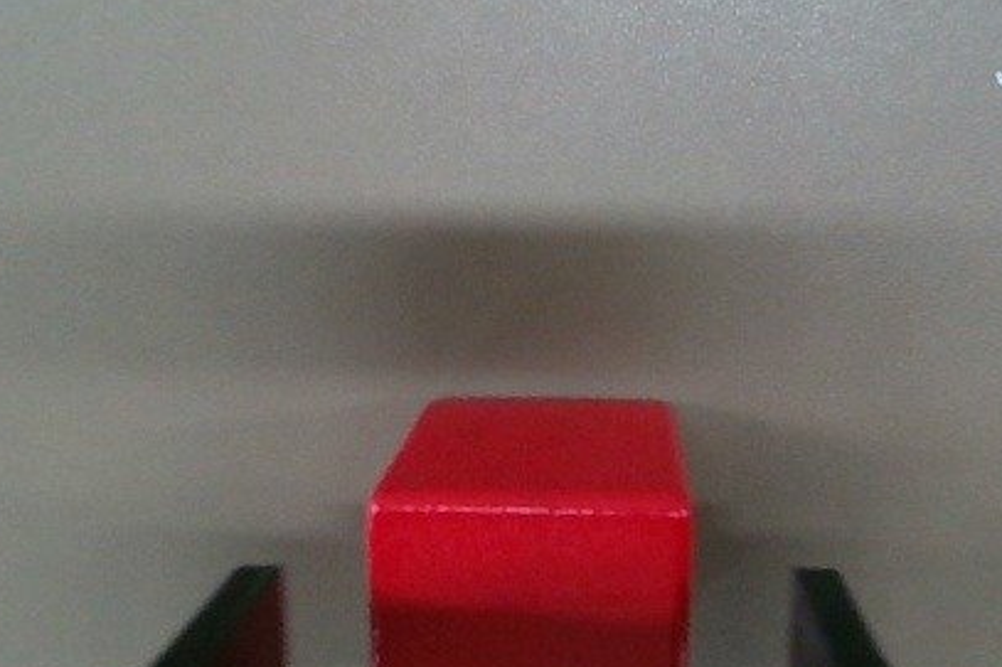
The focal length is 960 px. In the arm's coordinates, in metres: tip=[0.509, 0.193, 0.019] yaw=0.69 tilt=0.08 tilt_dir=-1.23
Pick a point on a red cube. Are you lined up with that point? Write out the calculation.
Red cube: at (530, 550)
Going straight down, the gripper lands at: (538, 597)
Error right in the image ≈ 0.001 m
Error up in the image ≈ 0.020 m
Image right, in the arm's axes = (cos(yaw), sin(yaw)) = (cos(0.69), sin(0.69)) = (0.771, 0.637)
Image up, in the arm's axes = (-sin(yaw), cos(yaw)) = (-0.637, 0.771)
Move = error right × image right + error up × image up = 0.001 × (0.771, 0.637) + 0.020 × (-0.637, 0.771) = (-0.012, 0.016) m
New position = tip + move = (0.509, 0.193) + (-0.012, 0.016) = (0.497, 0.209) m
Length of the move = √((-0.012)² + 0.016²) = 0.02000 m
Lined up (within 0.02 m)? 0.02000 ≥ 0.02, so no
